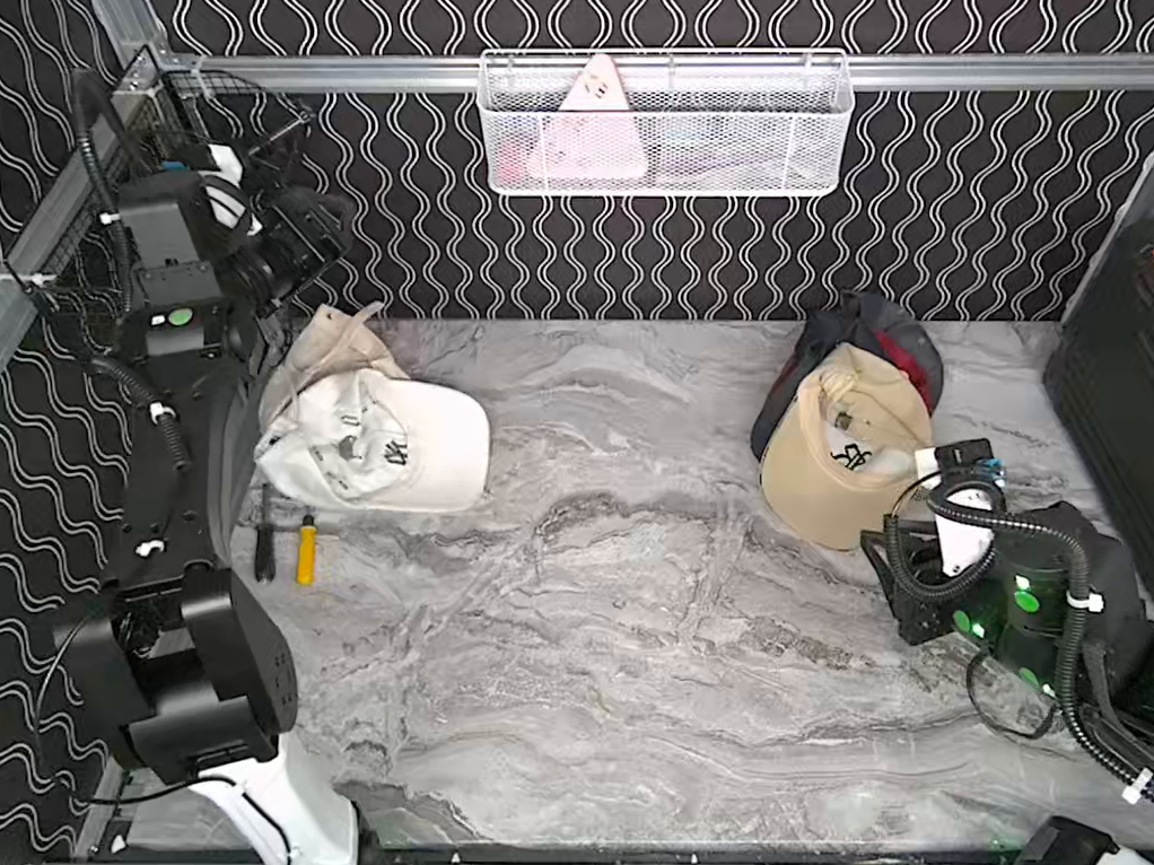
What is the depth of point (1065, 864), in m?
0.663
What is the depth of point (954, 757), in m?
0.851
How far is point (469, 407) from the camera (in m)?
1.053
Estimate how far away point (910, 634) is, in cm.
60.3
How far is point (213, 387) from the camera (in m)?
0.557
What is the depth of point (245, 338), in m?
0.606
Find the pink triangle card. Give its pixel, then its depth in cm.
(570, 147), 89.3 cm
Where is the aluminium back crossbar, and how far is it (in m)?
(181, 71), 0.929 m
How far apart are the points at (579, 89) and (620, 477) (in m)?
0.462
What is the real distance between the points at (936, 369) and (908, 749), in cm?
50.0
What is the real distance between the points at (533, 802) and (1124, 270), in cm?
85.5
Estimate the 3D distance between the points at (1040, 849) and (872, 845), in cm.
17.0
